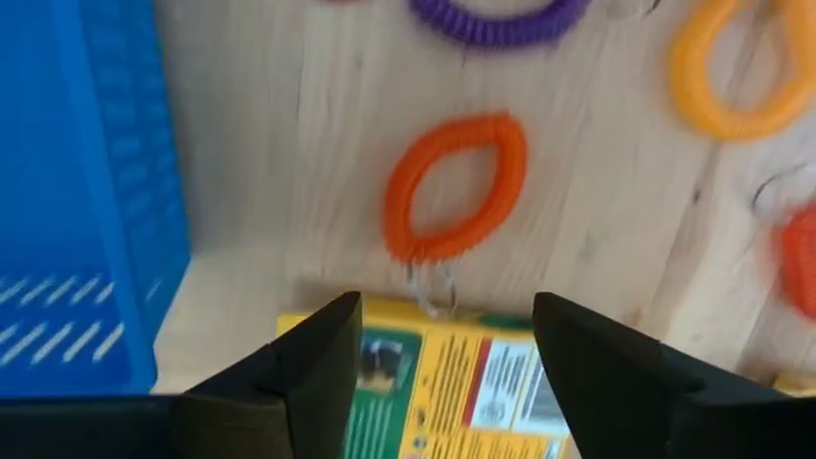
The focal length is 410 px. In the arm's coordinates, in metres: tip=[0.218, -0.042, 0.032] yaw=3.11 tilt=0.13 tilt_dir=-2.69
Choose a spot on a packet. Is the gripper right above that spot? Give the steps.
Packet: at (446, 375)
Spot straight below the gripper: (428, 257)
Offset right in the picture ≈ 0.006 m
Offset up in the picture ≈ -0.044 m
Picture right, in the arm's axes = (cos(yaw), sin(yaw)) = (cos(3.11), sin(3.11)) = (-1.000, 0.032)
Picture up, in the arm's axes = (-sin(yaw), cos(yaw)) = (-0.032, -1.000)
Move = offset right · picture right + offset up · picture up = 0.006 · (-1.000, 0.032) + (-0.044) · (-0.032, -1.000) = (-0.005, 0.044) m
New position = tip + move = (0.218, -0.042) + (-0.005, 0.044) = (0.213, 0.002) m
Distance to move = √((-0.005)² + 0.044²) = 0.044 m
Lined up (within 0.02 m)? 0.044 ≥ 0.02, so no
